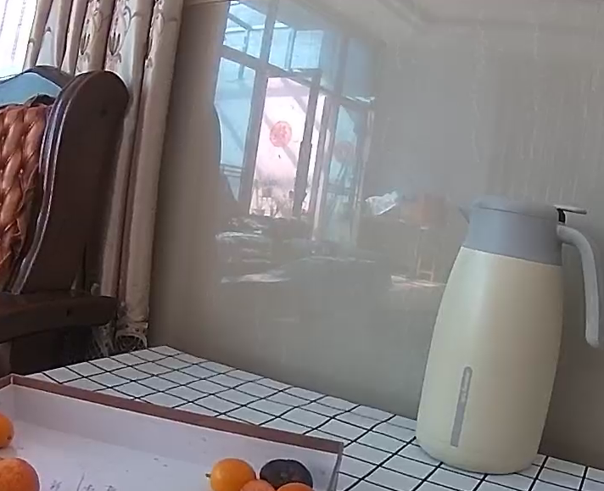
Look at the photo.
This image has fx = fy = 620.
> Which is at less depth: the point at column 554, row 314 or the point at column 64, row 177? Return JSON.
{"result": "point at column 554, row 314"}
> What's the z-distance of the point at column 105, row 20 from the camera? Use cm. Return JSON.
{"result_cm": 97.2}
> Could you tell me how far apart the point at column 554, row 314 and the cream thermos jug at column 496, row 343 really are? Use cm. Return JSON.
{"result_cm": 6.8}
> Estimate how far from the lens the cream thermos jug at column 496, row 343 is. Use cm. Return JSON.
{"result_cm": 57.4}
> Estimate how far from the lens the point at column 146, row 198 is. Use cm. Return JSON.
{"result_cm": 95.5}
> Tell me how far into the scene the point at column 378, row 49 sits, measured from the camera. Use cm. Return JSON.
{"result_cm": 80.7}
